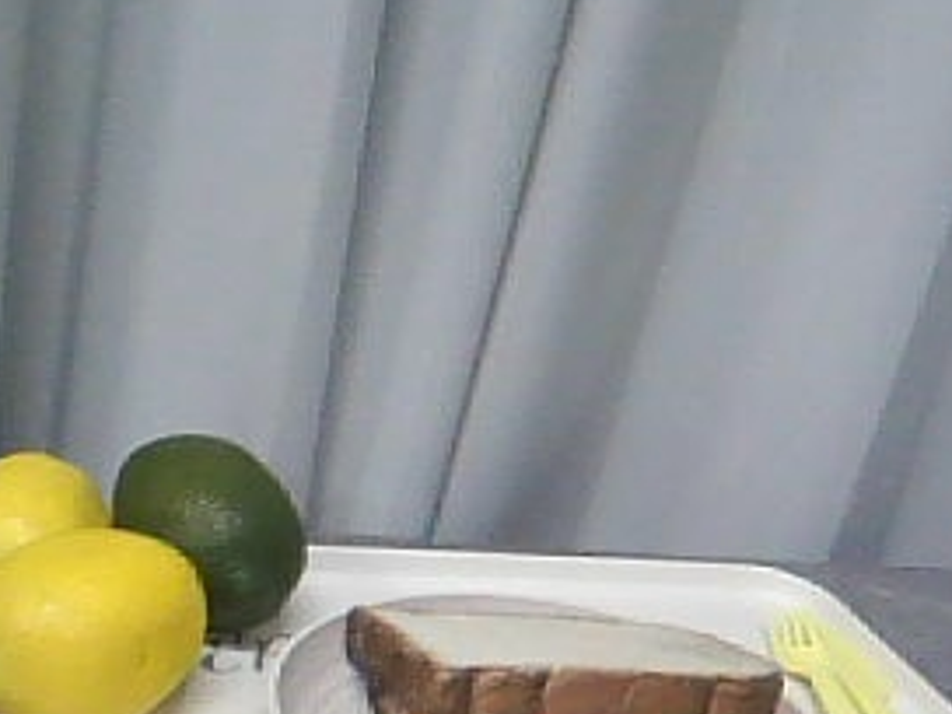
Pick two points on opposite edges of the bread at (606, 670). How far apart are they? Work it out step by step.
Physical span ≈ 15.1 cm
Edge pixels: (350, 661), (783, 677)
Span in pixels = √((783 - 350)² + (677 - 661)²) = 433 px
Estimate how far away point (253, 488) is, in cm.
62.1
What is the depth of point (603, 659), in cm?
56.7
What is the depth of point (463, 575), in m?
0.729
